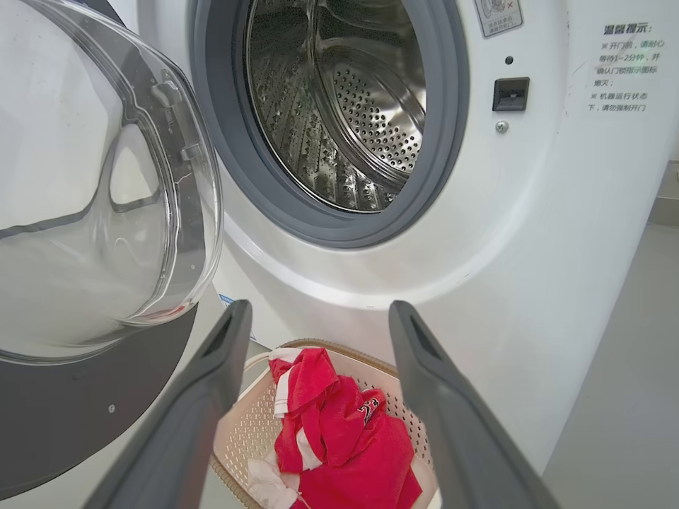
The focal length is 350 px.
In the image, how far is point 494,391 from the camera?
0.404m

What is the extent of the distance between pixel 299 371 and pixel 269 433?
149 millimetres

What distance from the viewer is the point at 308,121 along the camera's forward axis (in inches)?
25.87

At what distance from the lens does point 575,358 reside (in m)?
0.327

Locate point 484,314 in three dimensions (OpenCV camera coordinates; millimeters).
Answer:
(141, 58, 355)

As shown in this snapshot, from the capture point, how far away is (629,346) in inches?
24.40

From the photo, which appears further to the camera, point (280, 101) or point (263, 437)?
point (280, 101)

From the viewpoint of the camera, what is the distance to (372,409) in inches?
17.34

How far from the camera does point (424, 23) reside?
25.7 centimetres

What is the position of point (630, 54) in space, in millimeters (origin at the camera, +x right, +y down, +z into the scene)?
(163, -112, 201)

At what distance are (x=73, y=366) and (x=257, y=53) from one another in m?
0.457

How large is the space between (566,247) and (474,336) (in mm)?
138

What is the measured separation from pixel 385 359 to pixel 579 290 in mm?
265

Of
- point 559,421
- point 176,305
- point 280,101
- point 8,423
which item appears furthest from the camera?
point 280,101

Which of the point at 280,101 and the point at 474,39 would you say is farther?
the point at 280,101

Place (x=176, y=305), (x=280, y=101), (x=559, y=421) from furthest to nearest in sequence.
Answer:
(x=280, y=101) → (x=559, y=421) → (x=176, y=305)

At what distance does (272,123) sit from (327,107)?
0.175 m

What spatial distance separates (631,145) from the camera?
0.733 feet

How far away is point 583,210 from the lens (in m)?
0.258

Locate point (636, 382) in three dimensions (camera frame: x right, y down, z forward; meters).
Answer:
(0.460, 0.199, 0.565)

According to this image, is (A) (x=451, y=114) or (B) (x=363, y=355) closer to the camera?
(A) (x=451, y=114)

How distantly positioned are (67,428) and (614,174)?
1.410ft

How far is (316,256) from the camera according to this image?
0.484 m
